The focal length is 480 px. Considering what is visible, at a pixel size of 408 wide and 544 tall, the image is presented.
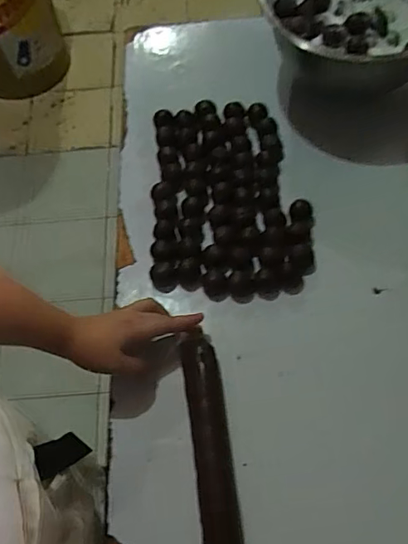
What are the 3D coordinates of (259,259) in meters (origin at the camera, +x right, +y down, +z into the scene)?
(0.080, -0.013, 0.672)

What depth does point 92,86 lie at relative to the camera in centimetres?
189.9

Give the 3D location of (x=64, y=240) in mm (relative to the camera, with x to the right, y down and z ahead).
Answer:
(-447, -86, 1610)

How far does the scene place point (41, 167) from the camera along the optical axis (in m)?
1.76

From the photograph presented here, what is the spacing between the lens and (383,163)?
29.89 inches

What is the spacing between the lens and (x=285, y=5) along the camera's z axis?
0.82 meters

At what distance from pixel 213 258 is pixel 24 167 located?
130.5cm

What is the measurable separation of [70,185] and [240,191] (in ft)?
3.51

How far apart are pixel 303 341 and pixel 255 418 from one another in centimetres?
12.2

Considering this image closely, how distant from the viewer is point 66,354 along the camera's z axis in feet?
1.75

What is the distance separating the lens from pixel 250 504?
0.52m

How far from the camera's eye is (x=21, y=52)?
171.9 cm

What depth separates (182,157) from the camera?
0.77 m

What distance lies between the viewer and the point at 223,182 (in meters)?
0.74

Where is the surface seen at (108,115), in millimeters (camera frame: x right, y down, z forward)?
(-331, -537, 1810)

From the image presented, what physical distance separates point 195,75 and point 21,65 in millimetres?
1127

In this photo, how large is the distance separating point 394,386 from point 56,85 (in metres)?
1.74
